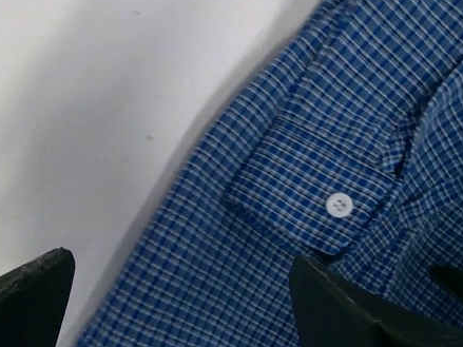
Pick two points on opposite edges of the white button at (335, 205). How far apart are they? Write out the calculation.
Physical span ≈ 1.5 cm
Edge pixels: (325, 205), (353, 205)
Span in pixels = 353 − 325 = 28 px
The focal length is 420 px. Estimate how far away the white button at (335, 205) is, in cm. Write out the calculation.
Depth = focal length × physical span / span in pixels = 420 × 1.5 / 28 = 22.5 cm
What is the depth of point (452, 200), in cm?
27.2
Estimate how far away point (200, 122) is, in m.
0.23
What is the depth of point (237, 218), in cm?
22.6
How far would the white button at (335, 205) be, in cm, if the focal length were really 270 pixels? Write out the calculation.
Depth = focal length × physical span / span in pixels = 270 × 1.5 / 28 = 14.5 cm
